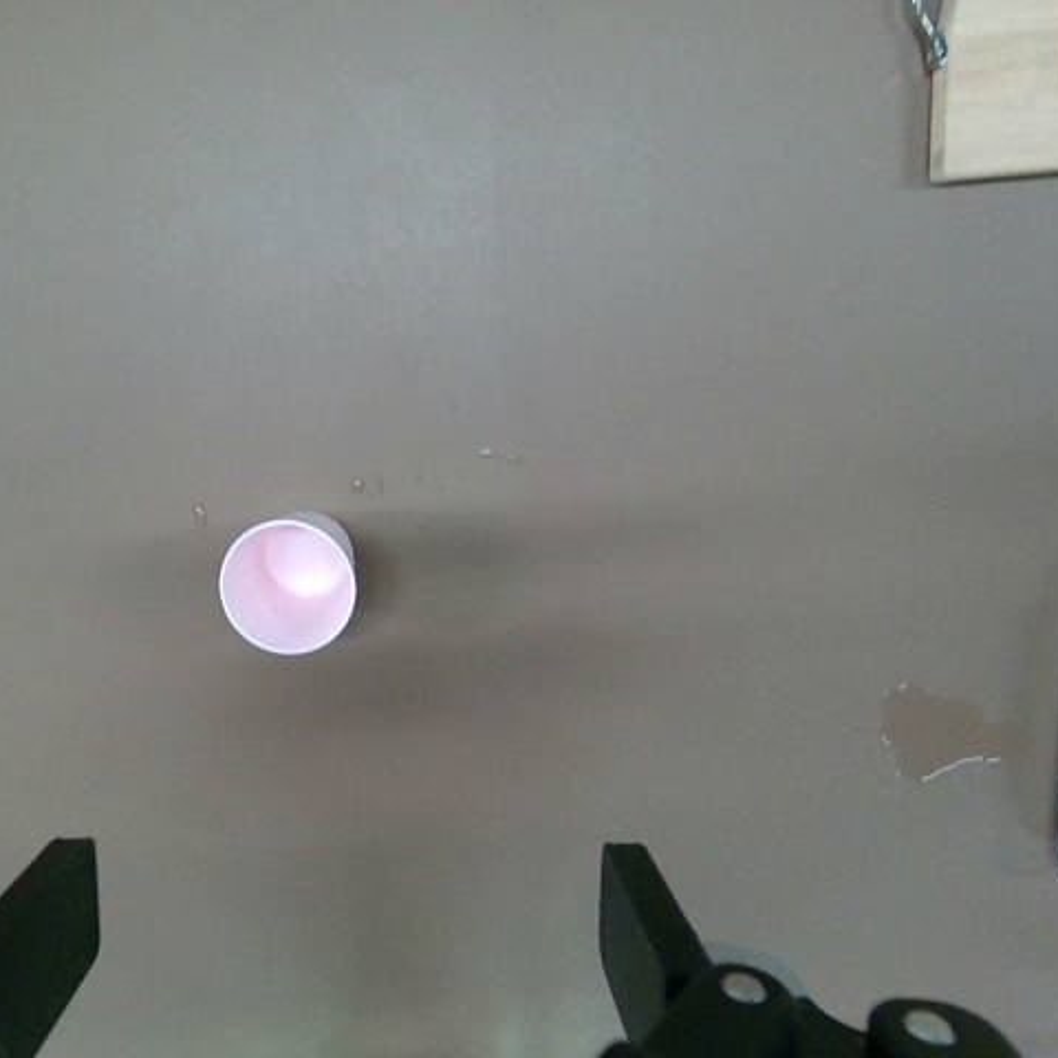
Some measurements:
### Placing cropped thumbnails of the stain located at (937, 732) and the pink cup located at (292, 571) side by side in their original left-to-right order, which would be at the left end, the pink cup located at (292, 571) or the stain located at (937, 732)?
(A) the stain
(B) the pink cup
B

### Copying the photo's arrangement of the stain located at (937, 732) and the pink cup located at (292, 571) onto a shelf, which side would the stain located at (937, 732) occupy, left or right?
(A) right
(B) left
A

